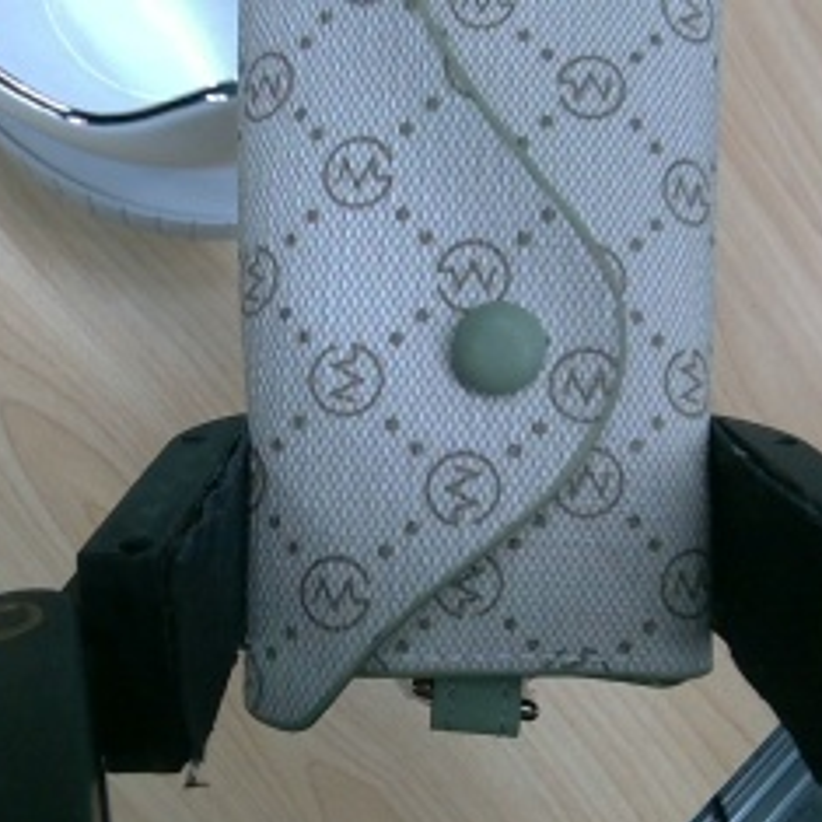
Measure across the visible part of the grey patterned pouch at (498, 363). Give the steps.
True span ≈ 5.3 cm
Opposite edges: (250, 363), (708, 363)
Span in the image = 708 − 250 = 458 px
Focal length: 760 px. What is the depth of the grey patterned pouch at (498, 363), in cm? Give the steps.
Depth = focal length × true span / span in the image = 760 × 5.3 / 458 = 8.8 cm
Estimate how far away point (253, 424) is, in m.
0.09
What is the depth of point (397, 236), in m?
0.09
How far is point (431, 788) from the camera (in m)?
0.25
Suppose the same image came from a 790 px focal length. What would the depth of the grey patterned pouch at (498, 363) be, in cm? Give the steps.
Depth = focal length × true span / span in the image = 790 × 5.3 / 458 = 9.1 cm
